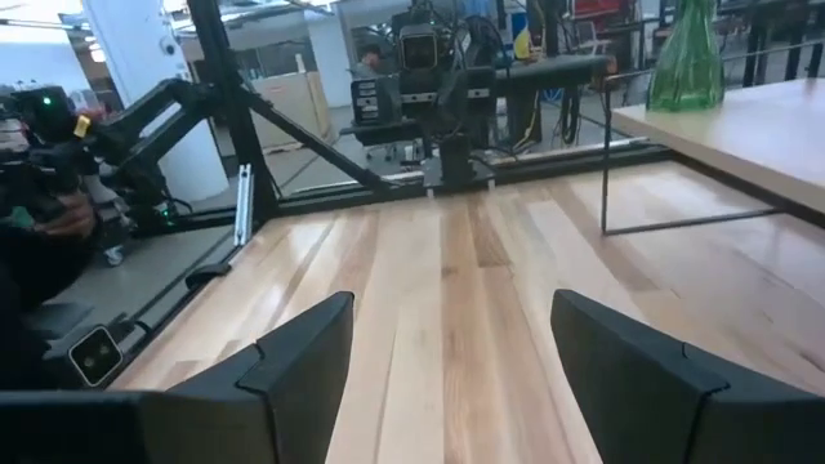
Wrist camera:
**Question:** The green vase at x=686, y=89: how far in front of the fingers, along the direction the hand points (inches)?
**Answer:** 12.1 inches

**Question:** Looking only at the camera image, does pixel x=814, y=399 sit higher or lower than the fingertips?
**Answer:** lower

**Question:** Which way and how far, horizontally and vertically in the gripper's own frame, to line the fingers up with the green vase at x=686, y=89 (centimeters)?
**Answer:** 23.8 centimeters right, 4.6 centimeters up

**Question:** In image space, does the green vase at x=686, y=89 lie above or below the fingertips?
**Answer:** above

